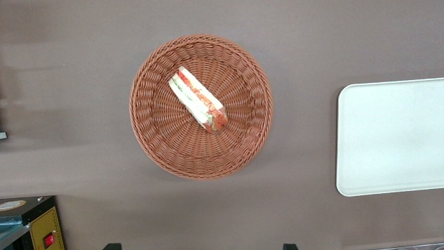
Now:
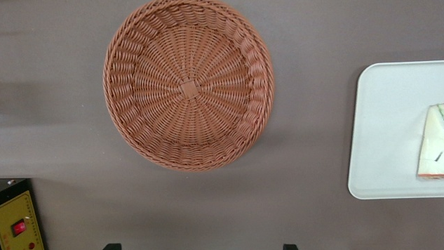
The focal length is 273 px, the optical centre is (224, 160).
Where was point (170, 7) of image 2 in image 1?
[187, 45]
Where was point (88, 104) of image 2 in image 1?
[111, 126]
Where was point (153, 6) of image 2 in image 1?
[173, 44]
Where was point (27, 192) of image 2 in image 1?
[54, 207]
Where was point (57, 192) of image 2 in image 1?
[80, 207]
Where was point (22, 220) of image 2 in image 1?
[51, 233]
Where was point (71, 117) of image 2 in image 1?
[95, 138]
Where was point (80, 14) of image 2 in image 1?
[106, 51]
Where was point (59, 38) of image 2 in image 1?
[87, 71]
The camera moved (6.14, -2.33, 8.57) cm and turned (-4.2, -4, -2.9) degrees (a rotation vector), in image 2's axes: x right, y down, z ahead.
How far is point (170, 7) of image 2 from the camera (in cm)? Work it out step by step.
Same point in image 1: (187, 45)
Lens distortion: small
Corrected for the turn = (187, 45) rotated by (4.2, 4, 2.9) degrees = (212, 20)
Disparity in x = 212 - 170 = 42 px
Pixels from centre = 212 - 224 = -12 px
Depth = (focal length * move right - pixels from centre * move ahead) / disparity = (273 * 6.14 - (-12) * 8.57) / 42 = (1676.22 - (-102.84)) / 42 = 1779.06 / 42 = 42.4 cm
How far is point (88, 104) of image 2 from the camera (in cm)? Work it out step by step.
Same point in image 1: (111, 126)
Lens distortion: small
Corrected for the turn = (111, 126) rotated by (4.2, 4, 2.9) degrees = (134, 101)
Disparity in x = 134 - 88 = 46 px
Pixels from centre = 134 - 224 = -90 px
Depth = (focal length * move right - pixels from centre * move ahead) / disparity = (273 * 6.14 - (-90) * 8.57) / 46 = (1676.22 - (-771.3)) / 46 = 2447.52 / 46 = 53.2 cm
